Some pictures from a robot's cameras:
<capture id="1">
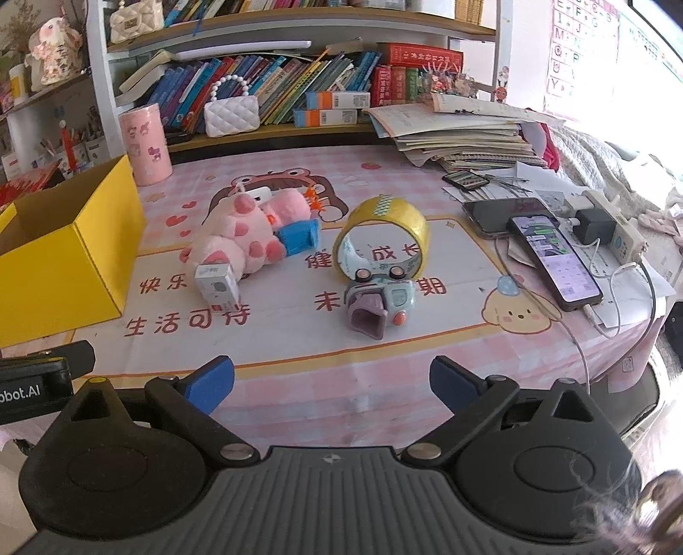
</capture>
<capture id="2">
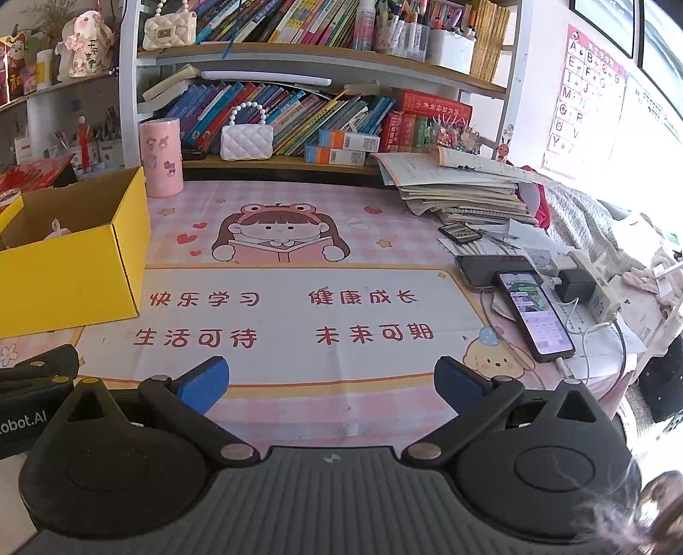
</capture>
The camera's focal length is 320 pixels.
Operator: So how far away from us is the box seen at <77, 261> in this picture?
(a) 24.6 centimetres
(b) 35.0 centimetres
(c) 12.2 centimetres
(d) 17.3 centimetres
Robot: a
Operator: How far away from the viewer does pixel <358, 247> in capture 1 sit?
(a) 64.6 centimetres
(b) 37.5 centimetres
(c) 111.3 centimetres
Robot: b
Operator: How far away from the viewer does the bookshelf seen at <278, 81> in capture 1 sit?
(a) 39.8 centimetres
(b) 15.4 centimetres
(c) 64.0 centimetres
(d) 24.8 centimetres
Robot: c
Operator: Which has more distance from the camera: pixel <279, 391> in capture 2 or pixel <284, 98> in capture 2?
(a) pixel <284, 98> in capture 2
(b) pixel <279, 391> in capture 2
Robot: a
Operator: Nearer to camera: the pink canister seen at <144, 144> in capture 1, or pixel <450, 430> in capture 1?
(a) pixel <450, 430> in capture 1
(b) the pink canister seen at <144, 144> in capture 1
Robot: a
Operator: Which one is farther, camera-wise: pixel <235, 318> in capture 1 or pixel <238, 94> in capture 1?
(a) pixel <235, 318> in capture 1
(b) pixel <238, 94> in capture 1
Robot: b
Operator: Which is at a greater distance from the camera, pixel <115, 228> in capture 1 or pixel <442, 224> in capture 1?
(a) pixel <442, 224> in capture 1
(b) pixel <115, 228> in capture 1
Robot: a
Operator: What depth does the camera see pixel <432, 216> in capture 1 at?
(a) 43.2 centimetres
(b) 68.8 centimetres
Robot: a
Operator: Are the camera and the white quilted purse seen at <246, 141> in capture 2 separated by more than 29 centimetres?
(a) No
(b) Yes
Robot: b
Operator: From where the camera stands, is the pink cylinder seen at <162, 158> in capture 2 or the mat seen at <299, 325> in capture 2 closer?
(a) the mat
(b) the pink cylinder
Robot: a
